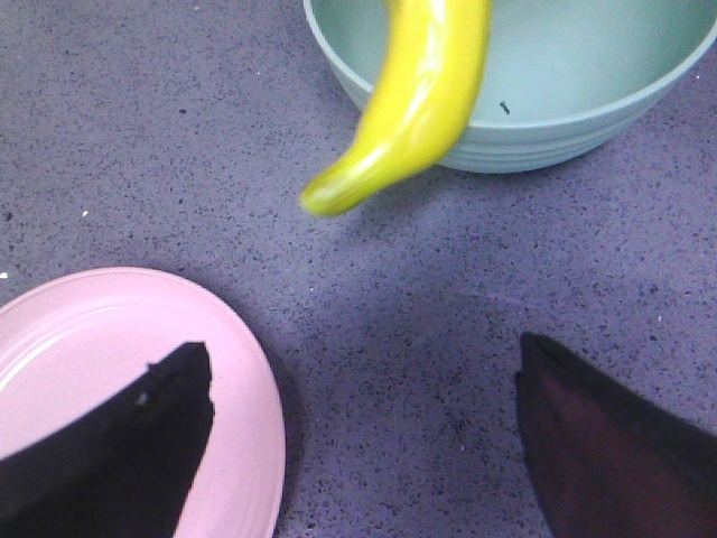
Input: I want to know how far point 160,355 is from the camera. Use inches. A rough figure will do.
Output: around 11in
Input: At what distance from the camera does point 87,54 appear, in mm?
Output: around 400mm
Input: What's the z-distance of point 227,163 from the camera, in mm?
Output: around 344mm
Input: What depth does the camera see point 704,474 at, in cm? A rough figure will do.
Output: around 6cm
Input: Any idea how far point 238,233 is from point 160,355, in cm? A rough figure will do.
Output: around 8cm
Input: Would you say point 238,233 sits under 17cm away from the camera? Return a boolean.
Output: false
